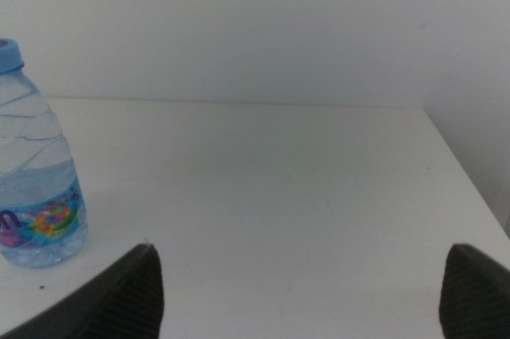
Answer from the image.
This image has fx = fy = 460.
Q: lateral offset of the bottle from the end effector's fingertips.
17.7 centimetres to the left
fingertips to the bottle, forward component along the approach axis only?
18.3 centimetres
